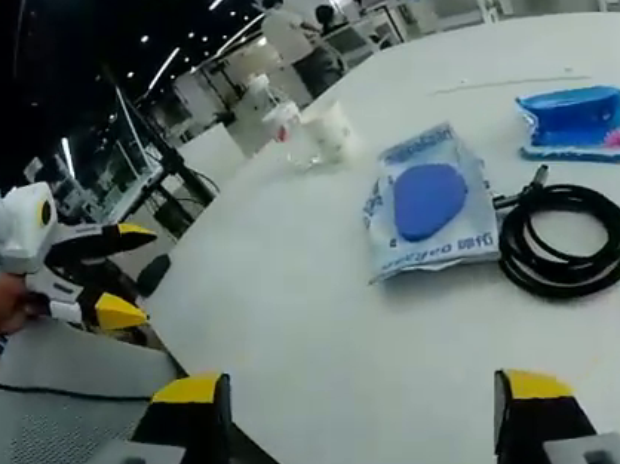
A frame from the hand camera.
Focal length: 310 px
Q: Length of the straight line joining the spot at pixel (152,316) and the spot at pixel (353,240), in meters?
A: About 0.397 m.
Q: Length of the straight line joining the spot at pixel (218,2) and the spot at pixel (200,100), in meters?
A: About 1.948 m.
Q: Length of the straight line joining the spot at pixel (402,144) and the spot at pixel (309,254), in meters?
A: About 0.174 m.
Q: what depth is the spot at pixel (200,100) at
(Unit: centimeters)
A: About 549.5 cm.
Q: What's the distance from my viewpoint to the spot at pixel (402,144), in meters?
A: About 0.361 m.
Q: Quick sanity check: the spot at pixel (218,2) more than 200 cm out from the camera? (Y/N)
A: Y.
